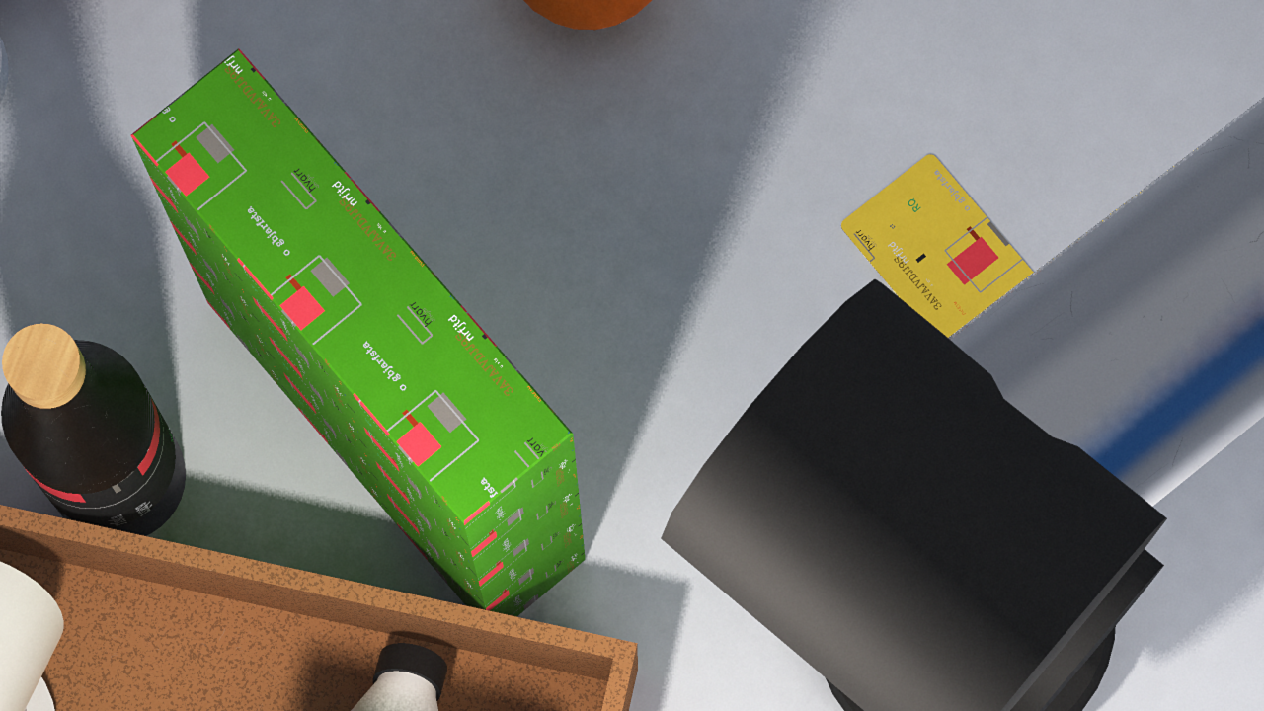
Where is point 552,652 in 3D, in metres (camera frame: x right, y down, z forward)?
(-0.034, 0.126, 1.721)

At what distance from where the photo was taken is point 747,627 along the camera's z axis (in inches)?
69.99

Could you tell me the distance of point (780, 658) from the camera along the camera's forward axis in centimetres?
177.5

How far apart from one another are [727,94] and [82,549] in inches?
14.03

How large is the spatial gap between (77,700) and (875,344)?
723mm

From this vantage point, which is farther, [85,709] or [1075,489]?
[85,709]

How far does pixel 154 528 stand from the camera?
1784 millimetres

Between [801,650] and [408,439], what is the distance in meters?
0.390

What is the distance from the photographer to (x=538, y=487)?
155.8cm

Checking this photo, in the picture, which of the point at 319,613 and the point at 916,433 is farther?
the point at 319,613

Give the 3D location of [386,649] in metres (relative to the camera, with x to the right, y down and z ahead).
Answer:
(-0.105, 0.126, 1.742)

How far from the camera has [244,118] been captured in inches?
60.79

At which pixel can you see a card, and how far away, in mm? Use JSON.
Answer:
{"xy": [935, 246], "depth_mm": 1814}

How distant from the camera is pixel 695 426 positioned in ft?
5.898

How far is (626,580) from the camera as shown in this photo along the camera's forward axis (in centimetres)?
178.3

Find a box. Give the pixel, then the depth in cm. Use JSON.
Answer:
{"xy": [366, 341], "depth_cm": 152.5}

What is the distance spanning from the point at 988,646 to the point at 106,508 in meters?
0.677

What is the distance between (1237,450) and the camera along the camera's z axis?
179.4cm
